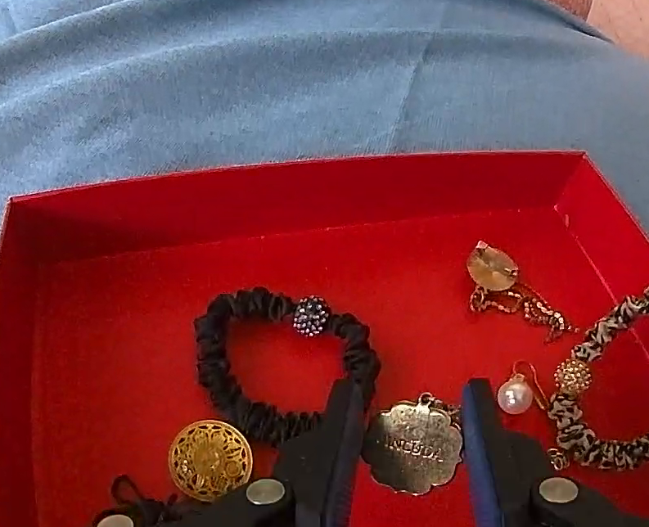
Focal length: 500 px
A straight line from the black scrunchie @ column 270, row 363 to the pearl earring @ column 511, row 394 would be 3.1 inches long.
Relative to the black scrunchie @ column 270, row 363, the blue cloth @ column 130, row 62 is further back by 3.0 inches.
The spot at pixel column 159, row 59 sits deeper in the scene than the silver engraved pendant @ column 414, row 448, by 5.2 inches.
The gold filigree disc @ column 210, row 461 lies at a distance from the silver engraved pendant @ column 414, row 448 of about 2.4 inches.
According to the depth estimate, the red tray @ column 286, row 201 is 7.2 inches from the camera.
